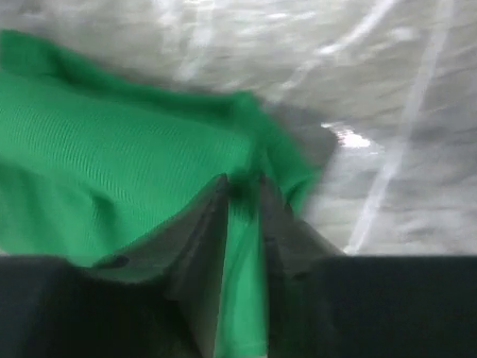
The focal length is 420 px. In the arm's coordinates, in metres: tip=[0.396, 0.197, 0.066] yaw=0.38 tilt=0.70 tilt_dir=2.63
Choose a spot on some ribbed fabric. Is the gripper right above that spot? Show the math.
Ribbed fabric: at (84, 156)
Going straight down, the gripper lands at: (284, 150)
Error right in the image ≈ -0.071 m
Error up in the image ≈ -0.001 m
Image right, in the arm's axes = (cos(yaw), sin(yaw)) = (cos(0.38), sin(0.38)) = (0.929, 0.371)
Image up, in the arm's axes = (-sin(yaw), cos(yaw)) = (-0.371, 0.929)
Move = error right × image right + error up × image up = -0.071 × (0.929, 0.371) + (-0.001) × (-0.371, 0.929) = (-0.066, -0.027) m
Target = tip + move = (0.396, 0.197) + (-0.066, -0.027) = (0.330, 0.170) m
Distance to move = √((-0.066)² + (-0.027)²) = 0.071 m
Lined up (within 0.02 m)? 0.071 ≥ 0.02, so no
